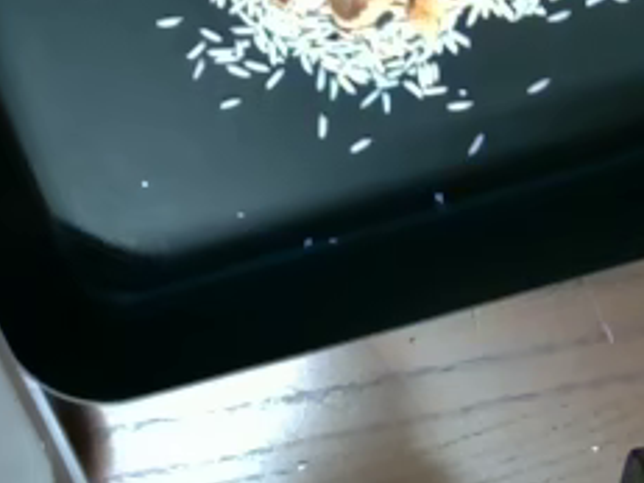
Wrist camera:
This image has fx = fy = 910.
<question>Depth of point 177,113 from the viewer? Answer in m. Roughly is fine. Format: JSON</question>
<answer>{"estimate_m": 0.25}</answer>
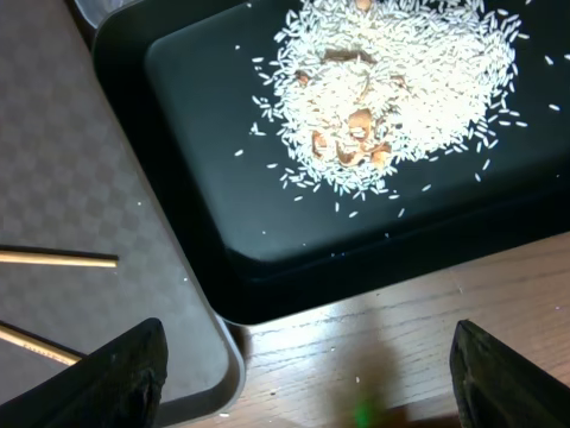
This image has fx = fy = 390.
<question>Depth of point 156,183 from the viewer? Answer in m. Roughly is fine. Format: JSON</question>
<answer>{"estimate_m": 0.23}</answer>
